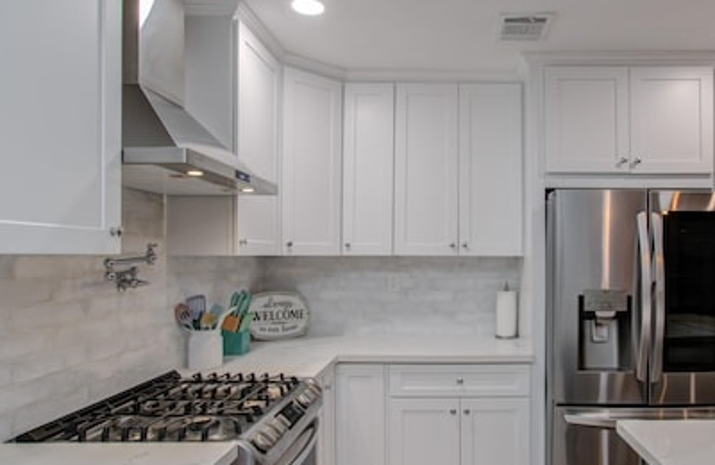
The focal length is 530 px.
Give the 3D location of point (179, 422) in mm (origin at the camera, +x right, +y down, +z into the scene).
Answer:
(-516, 571, 1652)

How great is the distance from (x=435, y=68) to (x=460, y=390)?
1.84m

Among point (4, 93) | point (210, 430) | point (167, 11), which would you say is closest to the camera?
point (4, 93)

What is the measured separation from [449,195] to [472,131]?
1.34 feet

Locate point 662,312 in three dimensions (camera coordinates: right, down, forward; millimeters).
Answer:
(1476, 385, 2335)

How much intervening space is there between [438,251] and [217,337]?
1.30m

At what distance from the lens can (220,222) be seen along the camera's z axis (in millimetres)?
2387

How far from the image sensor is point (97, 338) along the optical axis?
199cm

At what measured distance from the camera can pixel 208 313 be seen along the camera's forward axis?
2.54 meters

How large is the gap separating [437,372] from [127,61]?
195cm

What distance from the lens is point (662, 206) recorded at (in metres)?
2.40

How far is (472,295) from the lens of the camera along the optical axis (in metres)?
3.33

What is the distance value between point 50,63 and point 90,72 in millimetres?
134

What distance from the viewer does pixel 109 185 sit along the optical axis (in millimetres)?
1538

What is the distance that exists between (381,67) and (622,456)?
8.10 ft

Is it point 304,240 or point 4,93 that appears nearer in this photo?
point 4,93

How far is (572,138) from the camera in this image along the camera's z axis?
2.68 m

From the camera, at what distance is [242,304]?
9.41 feet

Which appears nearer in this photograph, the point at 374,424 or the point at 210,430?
the point at 210,430

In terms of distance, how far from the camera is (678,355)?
7.79 ft

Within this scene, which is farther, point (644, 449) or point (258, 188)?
point (258, 188)

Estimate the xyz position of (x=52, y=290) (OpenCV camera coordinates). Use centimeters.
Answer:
(-93, 19, 181)

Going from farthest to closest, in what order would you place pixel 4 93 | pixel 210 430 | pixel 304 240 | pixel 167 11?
pixel 304 240, pixel 167 11, pixel 210 430, pixel 4 93
